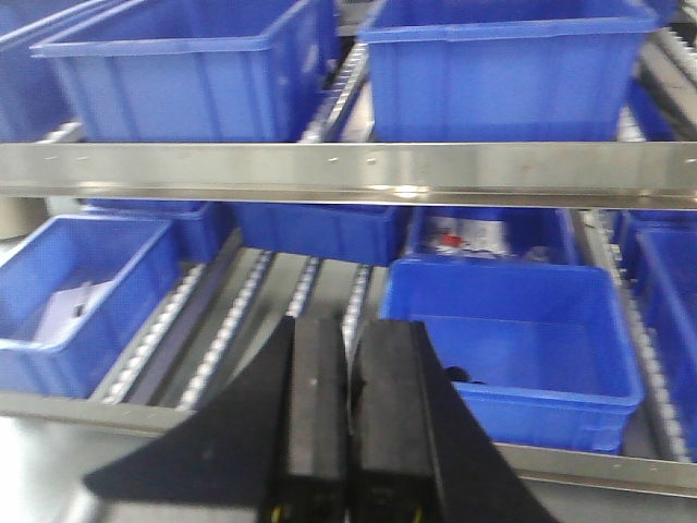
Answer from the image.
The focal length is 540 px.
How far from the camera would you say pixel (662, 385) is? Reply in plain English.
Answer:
Pixel (662, 385) sits 1060 mm from the camera.
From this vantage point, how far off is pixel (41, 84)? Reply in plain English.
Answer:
From the viewpoint of this photo, pixel (41, 84) is 958 mm away.
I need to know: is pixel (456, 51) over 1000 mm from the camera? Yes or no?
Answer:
no
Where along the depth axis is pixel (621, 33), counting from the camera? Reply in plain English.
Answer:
The photo places pixel (621, 33) at a depth of 627 mm.
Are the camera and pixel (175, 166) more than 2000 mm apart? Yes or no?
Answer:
no
